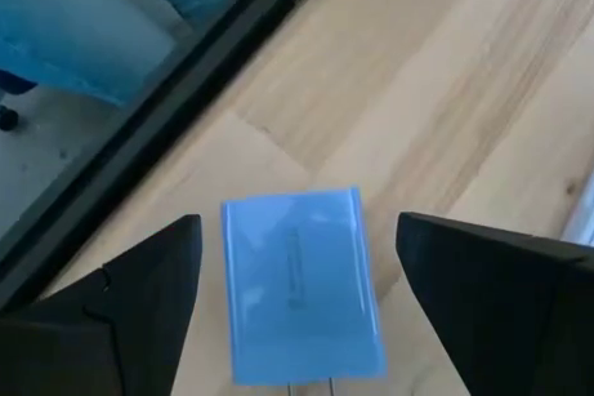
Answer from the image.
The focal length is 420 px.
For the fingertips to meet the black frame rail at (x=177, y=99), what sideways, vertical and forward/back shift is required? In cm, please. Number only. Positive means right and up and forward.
[-4.6, 2.0, 7.1]
